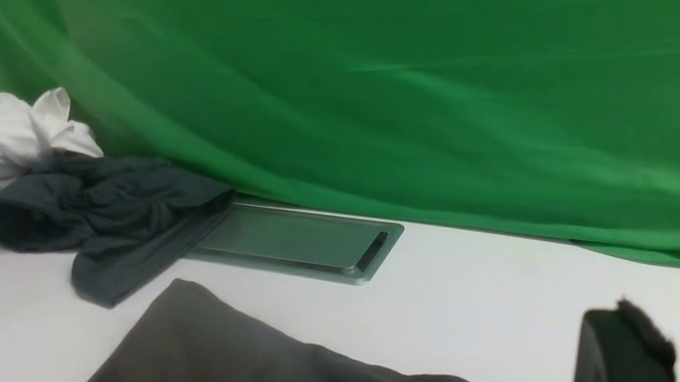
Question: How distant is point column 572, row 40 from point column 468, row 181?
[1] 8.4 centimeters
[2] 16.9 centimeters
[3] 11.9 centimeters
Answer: [2]

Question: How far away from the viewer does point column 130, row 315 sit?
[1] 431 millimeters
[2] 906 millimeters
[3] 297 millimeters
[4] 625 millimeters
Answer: [4]

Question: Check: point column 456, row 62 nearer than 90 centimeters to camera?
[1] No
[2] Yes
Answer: [2]

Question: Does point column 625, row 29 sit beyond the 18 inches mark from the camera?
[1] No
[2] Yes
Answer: [2]

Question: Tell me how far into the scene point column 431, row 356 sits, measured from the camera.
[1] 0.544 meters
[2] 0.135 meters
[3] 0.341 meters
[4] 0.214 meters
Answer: [1]

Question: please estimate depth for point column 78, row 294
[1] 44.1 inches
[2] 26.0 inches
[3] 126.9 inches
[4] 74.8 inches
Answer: [2]

